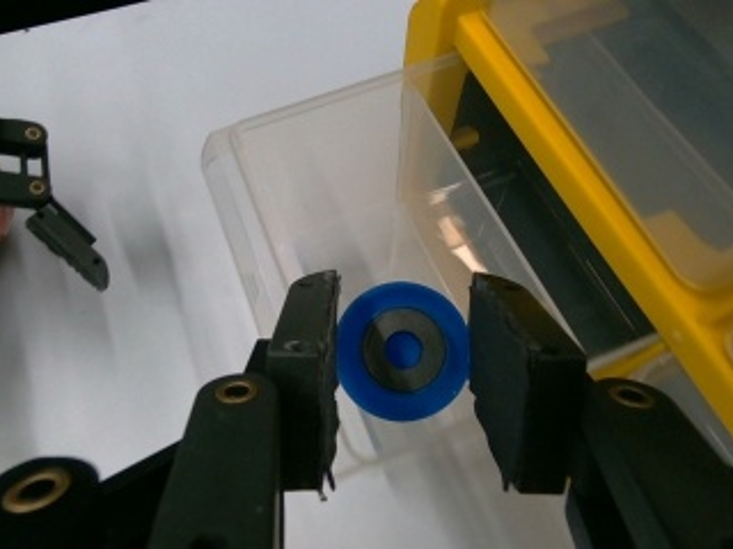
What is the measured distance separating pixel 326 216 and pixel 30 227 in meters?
0.13

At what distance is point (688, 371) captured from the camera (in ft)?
0.42

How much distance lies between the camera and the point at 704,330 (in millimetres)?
122

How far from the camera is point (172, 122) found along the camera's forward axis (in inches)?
11.84

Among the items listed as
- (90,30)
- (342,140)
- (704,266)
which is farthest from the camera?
(90,30)

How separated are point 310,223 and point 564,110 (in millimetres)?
138

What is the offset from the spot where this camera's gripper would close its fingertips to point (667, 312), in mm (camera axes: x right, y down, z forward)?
(70, 3, 15)

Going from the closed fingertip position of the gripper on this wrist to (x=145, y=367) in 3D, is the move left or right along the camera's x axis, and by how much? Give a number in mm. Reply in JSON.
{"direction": "left", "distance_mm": 112}

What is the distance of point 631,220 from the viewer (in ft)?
0.44

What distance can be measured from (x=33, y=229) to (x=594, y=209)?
210 mm

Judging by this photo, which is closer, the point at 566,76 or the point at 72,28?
the point at 566,76

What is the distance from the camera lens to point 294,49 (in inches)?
12.92

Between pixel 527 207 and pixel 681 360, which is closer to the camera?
pixel 681 360

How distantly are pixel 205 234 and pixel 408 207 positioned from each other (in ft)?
0.36

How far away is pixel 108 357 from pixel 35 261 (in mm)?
72

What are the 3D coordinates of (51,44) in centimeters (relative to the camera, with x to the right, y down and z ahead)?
(-21.2, -15.5, 32.6)

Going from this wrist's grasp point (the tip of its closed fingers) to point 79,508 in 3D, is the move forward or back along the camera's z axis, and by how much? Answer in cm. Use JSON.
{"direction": "back", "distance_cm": 6.2}

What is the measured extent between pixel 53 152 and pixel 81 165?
21 mm

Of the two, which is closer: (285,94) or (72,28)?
(285,94)

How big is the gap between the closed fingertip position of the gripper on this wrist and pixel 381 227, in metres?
0.16

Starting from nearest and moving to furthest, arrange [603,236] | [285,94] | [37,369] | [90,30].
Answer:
[603,236] → [37,369] → [285,94] → [90,30]

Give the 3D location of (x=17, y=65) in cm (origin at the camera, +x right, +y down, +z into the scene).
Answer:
(-22.9, -13.8, 31.8)

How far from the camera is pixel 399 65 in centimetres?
32.4

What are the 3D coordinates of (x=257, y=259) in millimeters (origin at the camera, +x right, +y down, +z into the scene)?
(-32, -4, 147)

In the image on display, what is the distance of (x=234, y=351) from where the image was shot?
0.24m

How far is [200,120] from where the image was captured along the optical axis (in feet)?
0.99

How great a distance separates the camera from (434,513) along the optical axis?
0.686ft
